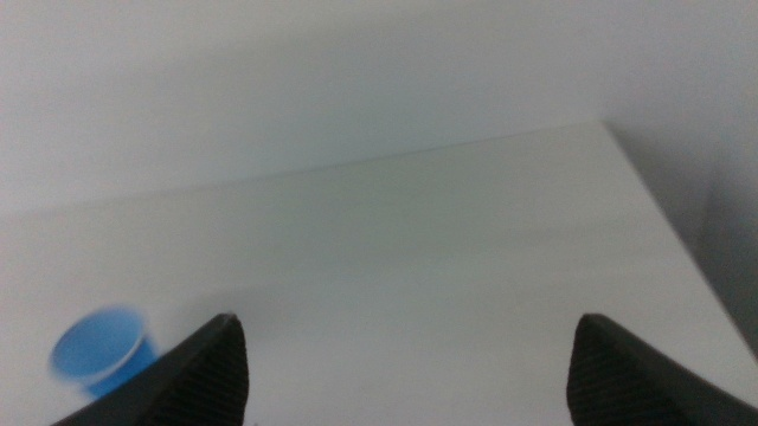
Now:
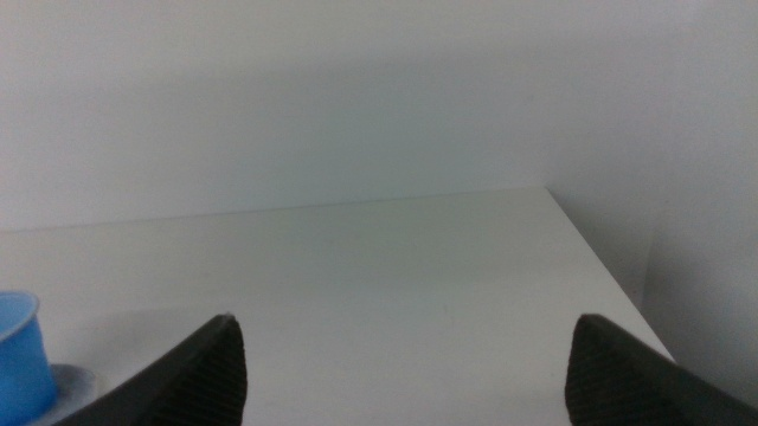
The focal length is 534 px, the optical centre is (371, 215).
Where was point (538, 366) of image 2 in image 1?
hidden
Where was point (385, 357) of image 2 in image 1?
[447, 348]
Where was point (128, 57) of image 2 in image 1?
[162, 38]
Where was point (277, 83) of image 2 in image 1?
[315, 50]
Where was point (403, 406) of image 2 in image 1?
[468, 402]
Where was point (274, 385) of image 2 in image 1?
[348, 379]
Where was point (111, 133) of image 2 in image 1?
[156, 112]
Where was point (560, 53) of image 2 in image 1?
out of view
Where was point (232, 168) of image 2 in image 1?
[277, 137]
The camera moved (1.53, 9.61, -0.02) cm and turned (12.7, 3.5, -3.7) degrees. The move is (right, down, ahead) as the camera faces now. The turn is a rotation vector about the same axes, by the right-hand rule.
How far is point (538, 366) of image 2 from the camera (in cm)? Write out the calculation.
In image 1: hidden, so can't triangulate
Depth by eye ≈ 38.0 cm
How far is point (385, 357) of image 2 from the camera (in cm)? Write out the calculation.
In image 1: (447, 348)
Lens distortion: small
Without the rotation = (447, 348) rotated by (-12.7, -3.5, 3.7) degrees = (406, 486)
Disparity in y = 486 - 357 = 129 px
Pixels from centre = 486 - 215 = 271 px
Depth = (focal length * move down - pixels from centre * move ahead) / disparity = (534 * 9.61 - 271 * (-0.02)) / 129 = (5131.74 - (-5.42)) / 129 = 5137.16 / 129 = 39.8 cm
